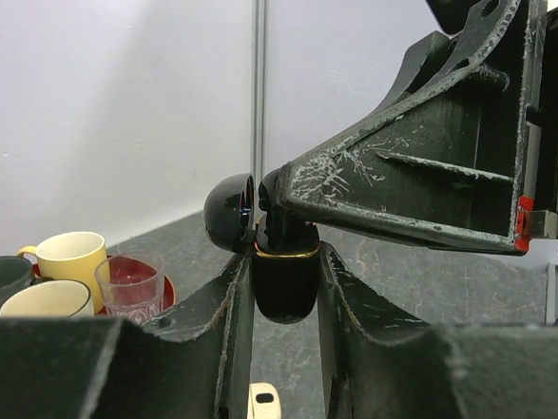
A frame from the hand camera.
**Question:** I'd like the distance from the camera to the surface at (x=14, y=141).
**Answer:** 57.7 centimetres

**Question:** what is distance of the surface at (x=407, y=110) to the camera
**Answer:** 12.5 centimetres

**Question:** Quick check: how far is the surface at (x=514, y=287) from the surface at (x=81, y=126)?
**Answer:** 80.3 centimetres

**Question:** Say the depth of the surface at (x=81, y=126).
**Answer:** 65.1 centimetres

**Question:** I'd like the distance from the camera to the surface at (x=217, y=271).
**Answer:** 65.3 centimetres

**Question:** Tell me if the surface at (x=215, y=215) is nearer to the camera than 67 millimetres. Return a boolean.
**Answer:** false

